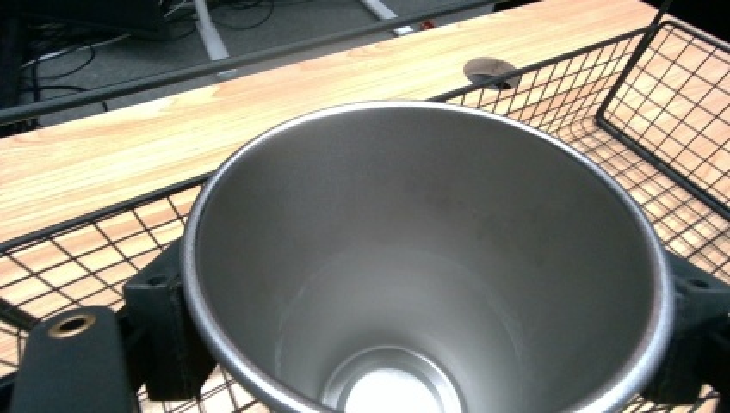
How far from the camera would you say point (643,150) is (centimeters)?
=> 26.8 cm
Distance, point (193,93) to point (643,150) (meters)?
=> 0.338 m
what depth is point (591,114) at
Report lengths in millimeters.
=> 294 mm
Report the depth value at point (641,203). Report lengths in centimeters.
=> 23.9 cm
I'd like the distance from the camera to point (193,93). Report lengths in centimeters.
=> 28.9 cm
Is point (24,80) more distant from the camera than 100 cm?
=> yes
